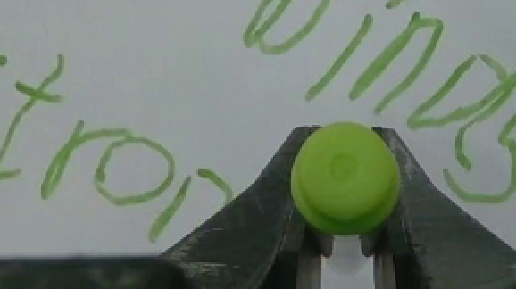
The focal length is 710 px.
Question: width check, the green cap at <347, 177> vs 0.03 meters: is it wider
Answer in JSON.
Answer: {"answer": false}

